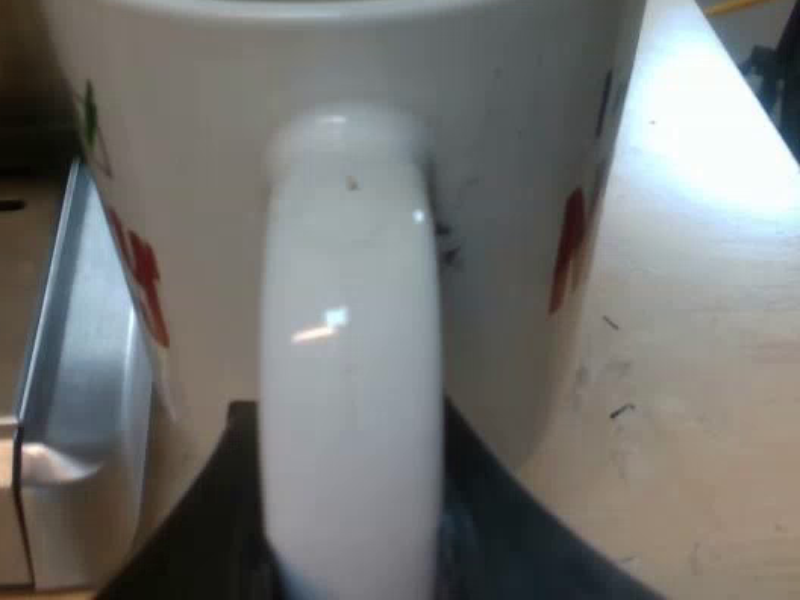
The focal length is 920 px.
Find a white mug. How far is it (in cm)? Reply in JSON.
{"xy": [350, 81], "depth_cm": 10.3}
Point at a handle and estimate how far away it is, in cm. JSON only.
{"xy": [350, 300], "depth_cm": 8.6}
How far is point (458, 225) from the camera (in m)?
0.122
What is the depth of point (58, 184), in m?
0.291
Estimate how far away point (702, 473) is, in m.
0.288
